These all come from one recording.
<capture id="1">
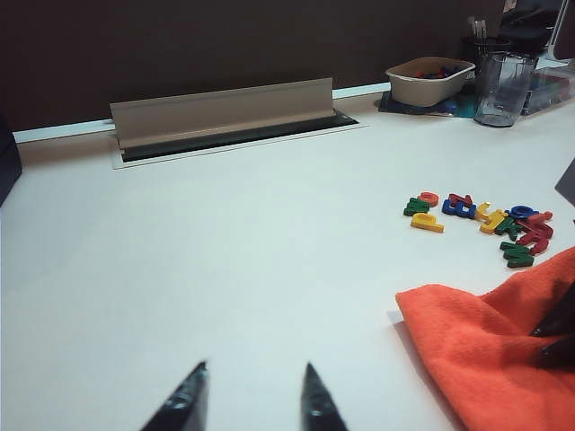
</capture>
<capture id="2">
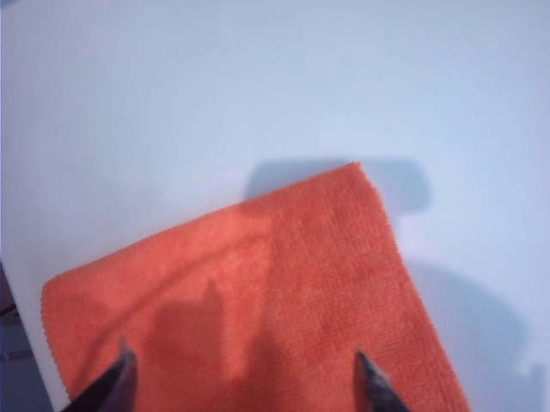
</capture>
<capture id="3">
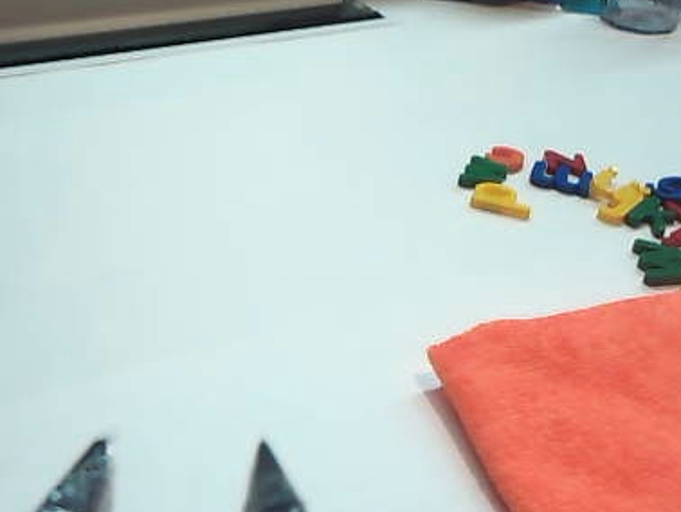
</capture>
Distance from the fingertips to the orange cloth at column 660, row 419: 266 mm.
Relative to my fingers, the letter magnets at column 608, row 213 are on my right.
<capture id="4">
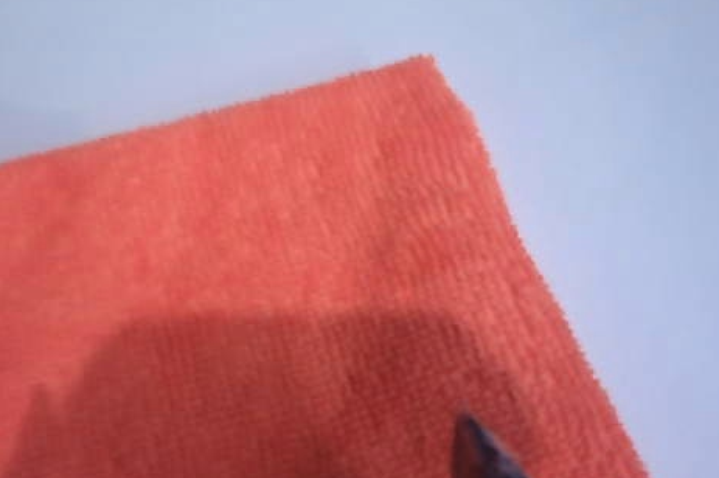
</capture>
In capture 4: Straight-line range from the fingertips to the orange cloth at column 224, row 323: 42 mm.
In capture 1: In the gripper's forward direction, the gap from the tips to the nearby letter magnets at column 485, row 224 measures 296 mm.
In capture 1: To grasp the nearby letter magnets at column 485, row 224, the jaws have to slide right.
